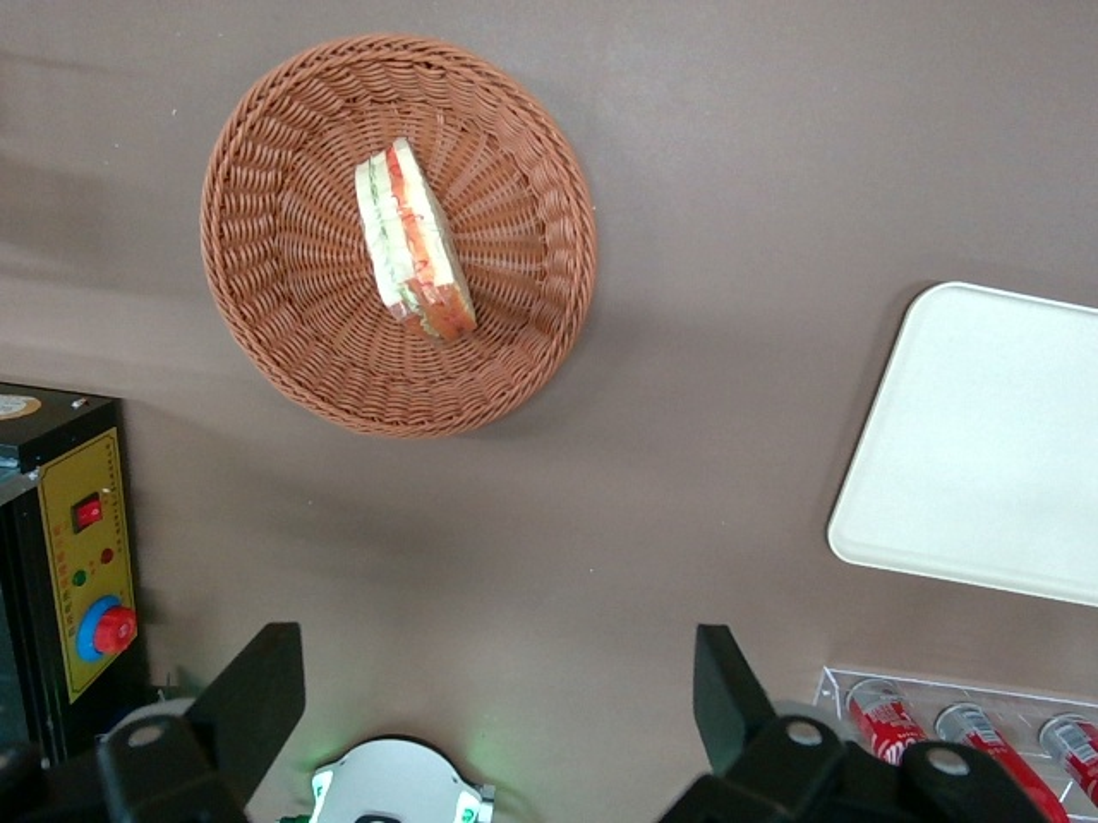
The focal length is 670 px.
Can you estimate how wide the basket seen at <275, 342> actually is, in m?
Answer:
Approximately 0.293 m.
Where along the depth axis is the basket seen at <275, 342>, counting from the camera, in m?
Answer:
It's roughly 0.534 m from the lens.
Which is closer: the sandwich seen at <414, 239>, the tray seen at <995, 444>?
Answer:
The sandwich is nearer.
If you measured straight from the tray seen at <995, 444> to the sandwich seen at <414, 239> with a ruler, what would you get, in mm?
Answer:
Best guess: 521 mm.
